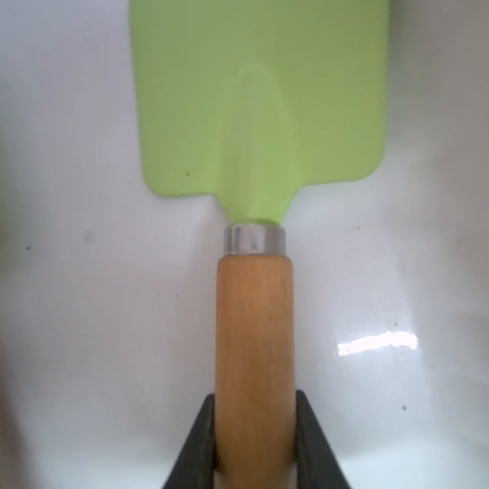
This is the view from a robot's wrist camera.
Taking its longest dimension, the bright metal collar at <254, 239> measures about 1.8 centimeters.
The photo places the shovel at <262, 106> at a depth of 7.8 centimeters.
